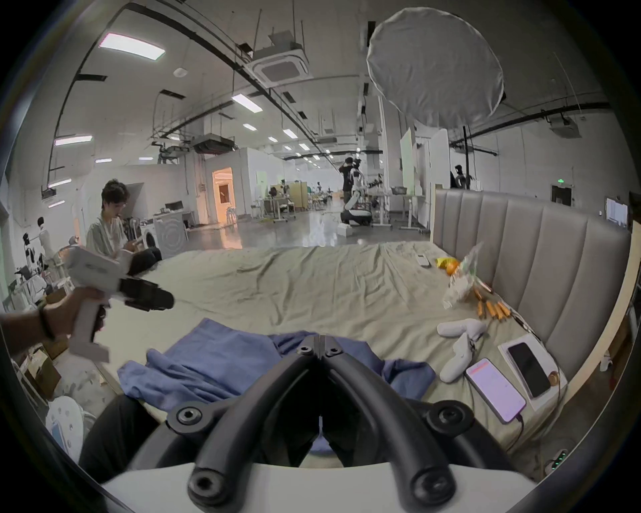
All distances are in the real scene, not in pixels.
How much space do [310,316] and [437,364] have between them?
1.187 ft

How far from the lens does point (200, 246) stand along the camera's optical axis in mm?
3772

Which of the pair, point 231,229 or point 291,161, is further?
point 291,161

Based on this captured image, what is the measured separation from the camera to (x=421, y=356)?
0.348 m

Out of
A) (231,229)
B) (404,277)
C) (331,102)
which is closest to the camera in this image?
(404,277)

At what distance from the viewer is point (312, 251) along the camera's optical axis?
1.105 m

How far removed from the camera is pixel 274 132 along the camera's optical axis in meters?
6.792

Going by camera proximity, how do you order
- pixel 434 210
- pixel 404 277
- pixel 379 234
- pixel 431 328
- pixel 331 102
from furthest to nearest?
pixel 331 102
pixel 379 234
pixel 434 210
pixel 404 277
pixel 431 328

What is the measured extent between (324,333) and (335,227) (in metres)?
3.927

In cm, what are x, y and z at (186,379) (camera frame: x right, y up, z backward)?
(-29.6, -27.1, -28.9)

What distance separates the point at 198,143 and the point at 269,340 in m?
7.846

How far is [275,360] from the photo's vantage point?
38.1 cm

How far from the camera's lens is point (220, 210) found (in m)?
7.021

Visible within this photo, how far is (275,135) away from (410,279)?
27.805 feet

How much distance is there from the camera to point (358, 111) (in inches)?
240.28

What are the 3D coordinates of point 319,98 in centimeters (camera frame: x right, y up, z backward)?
(-3.5, 645.3, -596.0)

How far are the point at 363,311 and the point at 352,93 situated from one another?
319.66 inches

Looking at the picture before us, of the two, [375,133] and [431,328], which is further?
[375,133]

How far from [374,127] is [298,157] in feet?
10.905

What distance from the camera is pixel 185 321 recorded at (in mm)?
494

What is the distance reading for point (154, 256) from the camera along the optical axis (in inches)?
41.78

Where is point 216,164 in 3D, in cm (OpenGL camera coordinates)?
(-438.4, 385.6, -656.1)

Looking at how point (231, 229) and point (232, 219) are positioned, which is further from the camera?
point (232, 219)
